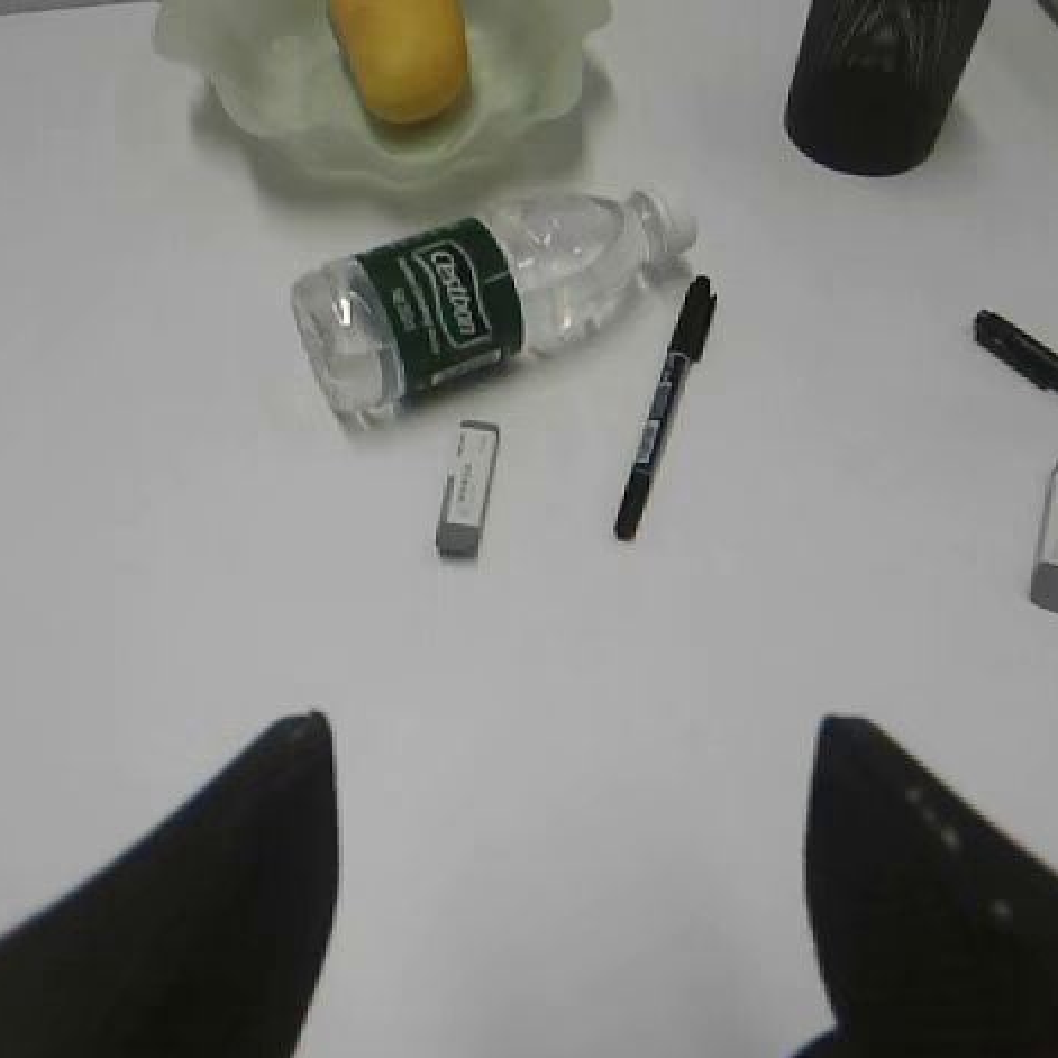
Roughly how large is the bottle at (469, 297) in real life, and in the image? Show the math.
True size ≈ 17.4 cm
Edge pixels: (306, 352), (693, 222)
Size in the image = sqrt((693 - 306)^2 + (352 - 222)^2) = 408 px
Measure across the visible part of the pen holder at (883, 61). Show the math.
True size ≈ 7.4 cm
Edge pixels: (798, 58), (953, 95)
Size in the image = sqrt((953 - 798)^2 + (95 - 58)^2) = 159 px
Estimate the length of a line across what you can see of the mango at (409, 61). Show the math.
True size ≈ 5.5 cm
Edge pixels: (349, 61), (468, 61)
Size in the image = 468 - 349 = 119 px
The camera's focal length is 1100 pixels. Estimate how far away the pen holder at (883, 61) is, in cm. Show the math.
Depth = focal length * true size / size in the image = 1100 * 7.4 / 159 = 51.2 cm
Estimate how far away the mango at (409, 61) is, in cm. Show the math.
Depth = focal length * true size / size in the image = 1100 * 5.5 / 119 = 50.8 cm
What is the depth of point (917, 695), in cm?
39.6
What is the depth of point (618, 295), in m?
0.49
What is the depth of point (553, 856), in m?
0.36
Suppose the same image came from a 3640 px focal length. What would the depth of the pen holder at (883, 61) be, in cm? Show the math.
Depth = focal length * true size / size in the image = 3640 * 7.4 / 159 = 169.4 cm
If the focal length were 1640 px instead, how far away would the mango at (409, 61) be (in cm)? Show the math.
Depth = focal length * true size / size in the image = 1640 * 5.5 / 119 = 75.8 cm
